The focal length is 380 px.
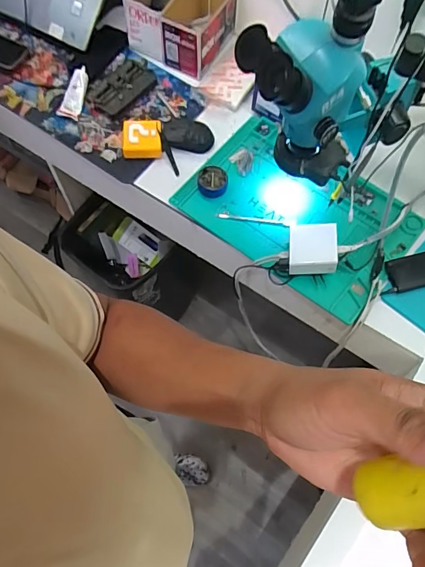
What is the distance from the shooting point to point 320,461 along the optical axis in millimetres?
205

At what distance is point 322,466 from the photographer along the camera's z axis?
20.5cm

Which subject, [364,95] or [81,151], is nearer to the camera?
[364,95]

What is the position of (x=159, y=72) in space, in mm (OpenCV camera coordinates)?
(-115, -410, 1016)

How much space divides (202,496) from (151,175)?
3.330 feet

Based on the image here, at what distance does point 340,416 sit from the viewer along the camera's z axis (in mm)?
167

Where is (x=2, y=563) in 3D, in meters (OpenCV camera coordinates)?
(-0.100, 0.132, 0.147)

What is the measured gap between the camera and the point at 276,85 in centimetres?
57.3

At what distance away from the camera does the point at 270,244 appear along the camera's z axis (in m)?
0.82

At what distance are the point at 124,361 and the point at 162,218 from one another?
0.60 meters

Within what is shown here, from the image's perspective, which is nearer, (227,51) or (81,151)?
(81,151)

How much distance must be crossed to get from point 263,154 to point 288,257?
278 millimetres

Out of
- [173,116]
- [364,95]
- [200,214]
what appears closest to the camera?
[364,95]

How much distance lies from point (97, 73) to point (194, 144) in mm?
274

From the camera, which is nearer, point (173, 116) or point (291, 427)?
point (291, 427)

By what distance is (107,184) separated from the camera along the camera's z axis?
0.92 meters

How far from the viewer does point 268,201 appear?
862mm

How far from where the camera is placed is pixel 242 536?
1116 millimetres

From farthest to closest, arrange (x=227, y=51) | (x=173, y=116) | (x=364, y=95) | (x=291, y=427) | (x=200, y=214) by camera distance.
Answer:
(x=227, y=51) > (x=173, y=116) > (x=200, y=214) > (x=364, y=95) > (x=291, y=427)

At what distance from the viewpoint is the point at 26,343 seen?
0.728ft

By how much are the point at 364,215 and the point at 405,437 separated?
757 mm

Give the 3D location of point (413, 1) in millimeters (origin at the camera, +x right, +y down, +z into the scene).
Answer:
(333, -421, 810)

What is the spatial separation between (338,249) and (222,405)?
22.40 inches
